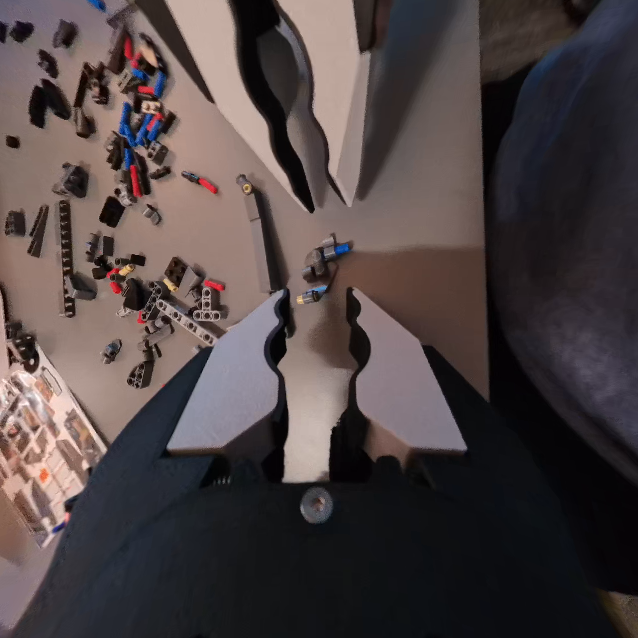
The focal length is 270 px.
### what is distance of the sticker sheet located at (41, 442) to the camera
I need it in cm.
~26.1 centimeters

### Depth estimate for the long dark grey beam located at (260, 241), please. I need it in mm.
~169 millimeters

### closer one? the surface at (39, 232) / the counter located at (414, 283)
The counter located at (414, 283)

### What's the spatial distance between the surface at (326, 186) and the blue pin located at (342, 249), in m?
~0.043 meters

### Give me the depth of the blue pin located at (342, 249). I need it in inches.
~6.3 inches

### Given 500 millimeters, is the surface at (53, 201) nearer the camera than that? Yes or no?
Yes

